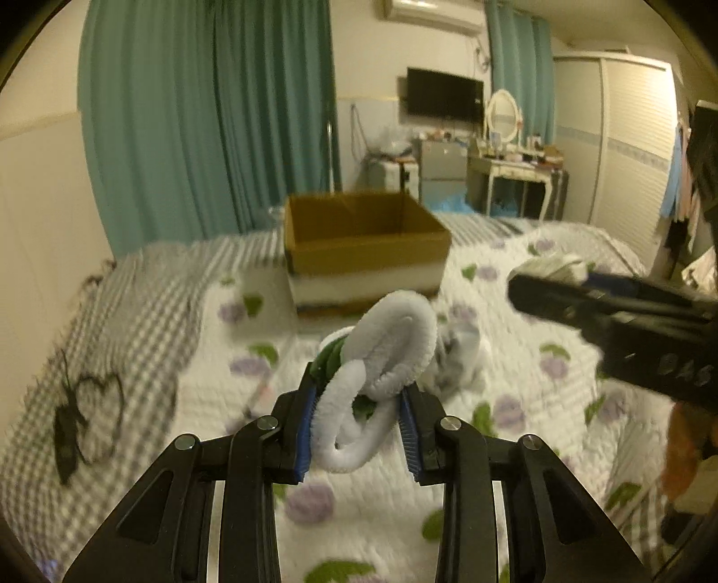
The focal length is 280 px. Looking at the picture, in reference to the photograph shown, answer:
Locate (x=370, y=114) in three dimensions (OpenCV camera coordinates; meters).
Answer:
(0.117, -1.488, 1.830)

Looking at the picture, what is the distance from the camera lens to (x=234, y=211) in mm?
2049

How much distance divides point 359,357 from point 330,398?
0.058ft

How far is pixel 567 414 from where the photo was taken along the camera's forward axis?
23.3 cm

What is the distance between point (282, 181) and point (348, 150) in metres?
0.60

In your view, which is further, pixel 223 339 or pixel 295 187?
pixel 295 187

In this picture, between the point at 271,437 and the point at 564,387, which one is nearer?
the point at 271,437

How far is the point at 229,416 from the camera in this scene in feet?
0.83

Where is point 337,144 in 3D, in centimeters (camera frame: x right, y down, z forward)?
(-14.7, -125.6, 195.7)

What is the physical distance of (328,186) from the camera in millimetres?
2129

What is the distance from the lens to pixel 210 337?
13.84 inches

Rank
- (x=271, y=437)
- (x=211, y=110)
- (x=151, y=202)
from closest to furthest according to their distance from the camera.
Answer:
1. (x=271, y=437)
2. (x=151, y=202)
3. (x=211, y=110)

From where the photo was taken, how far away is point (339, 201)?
0.47 metres

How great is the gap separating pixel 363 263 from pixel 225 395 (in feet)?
0.73

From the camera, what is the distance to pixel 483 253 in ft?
1.64

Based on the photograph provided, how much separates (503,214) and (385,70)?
154.7 centimetres

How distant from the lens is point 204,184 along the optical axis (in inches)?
56.07
